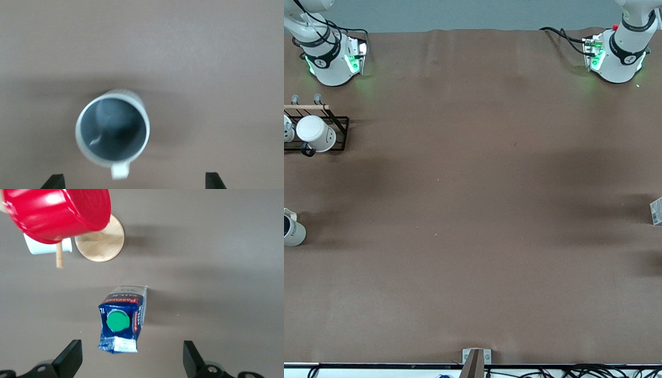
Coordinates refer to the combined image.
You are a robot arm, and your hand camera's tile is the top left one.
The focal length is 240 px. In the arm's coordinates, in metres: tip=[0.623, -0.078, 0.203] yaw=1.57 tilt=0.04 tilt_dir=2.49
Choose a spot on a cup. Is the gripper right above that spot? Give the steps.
Cup: pixel (114, 130)
Going straight down, the gripper lands at: (139, 120)
Error right in the picture ~ -0.039 m
Error up in the picture ~ -0.016 m
Picture right, in the arm's axes = (cos(yaw), sin(yaw)) = (cos(1.57), sin(1.57)) = (0.001, 1.000)
Picture up, in the arm's axes = (-sin(yaw), cos(yaw)) = (-1.000, 0.001)
Move = error right * picture right + error up * picture up = -0.039 * (0.001, 1.000) + (-0.016) * (-1.000, 0.001) = (0.016, -0.039) m
New position = tip + move = (0.623, -0.078) + (0.016, -0.039) = (0.639, -0.117) m
Length of the move = sqrt(0.016**2 + (-0.039)**2) = 0.042 m
Lined up (within 0.02 m)? 0.042 >= 0.02, so no
